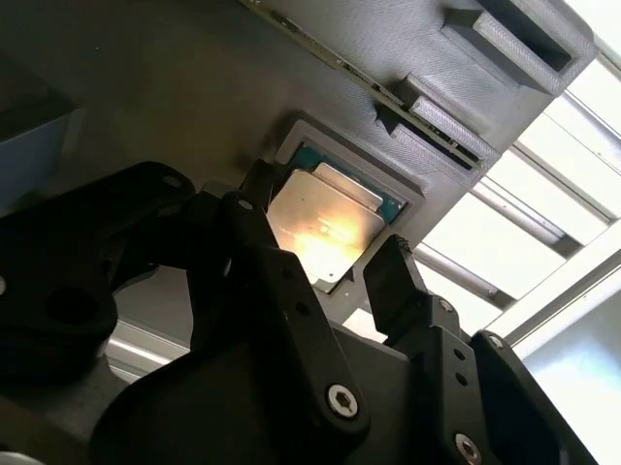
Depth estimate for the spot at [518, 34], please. about 11.1 centimetres
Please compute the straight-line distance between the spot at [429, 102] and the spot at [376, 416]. about 8.7 centimetres
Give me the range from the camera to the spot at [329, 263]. about 15.6 centimetres
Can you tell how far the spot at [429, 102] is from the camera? about 11.3 centimetres
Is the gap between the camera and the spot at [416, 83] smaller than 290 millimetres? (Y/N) Y
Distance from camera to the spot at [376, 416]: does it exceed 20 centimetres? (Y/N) N
